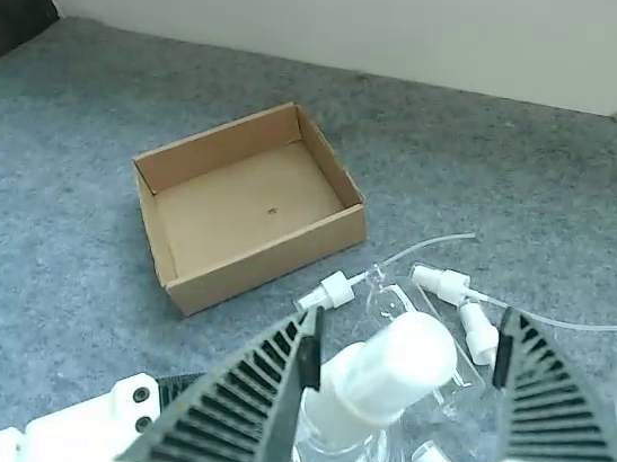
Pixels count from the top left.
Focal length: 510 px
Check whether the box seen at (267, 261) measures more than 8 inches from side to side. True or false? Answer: False
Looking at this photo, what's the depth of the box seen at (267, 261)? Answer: Approx. 37.3 centimetres
